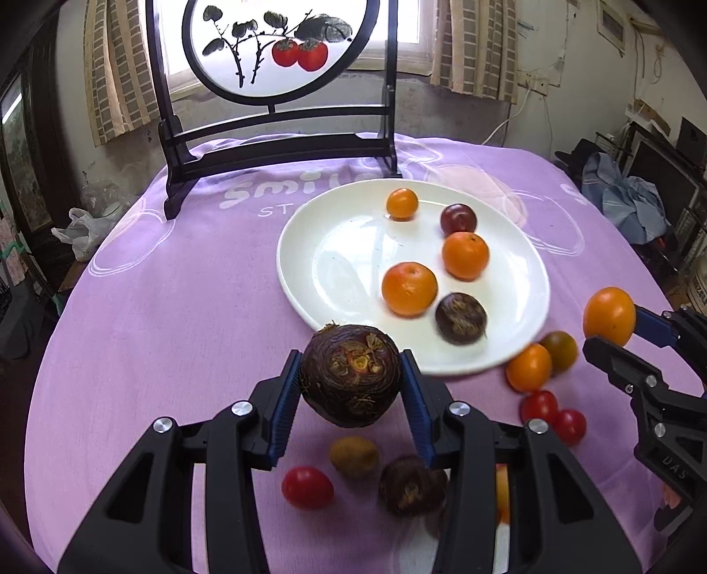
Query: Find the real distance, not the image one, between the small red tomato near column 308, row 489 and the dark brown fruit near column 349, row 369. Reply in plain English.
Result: Close to 86 mm.
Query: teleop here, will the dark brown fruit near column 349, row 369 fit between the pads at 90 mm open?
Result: Yes
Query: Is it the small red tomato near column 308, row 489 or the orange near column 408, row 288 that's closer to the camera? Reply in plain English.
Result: I'd say the small red tomato.
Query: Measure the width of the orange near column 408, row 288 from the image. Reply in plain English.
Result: 42 mm or so.
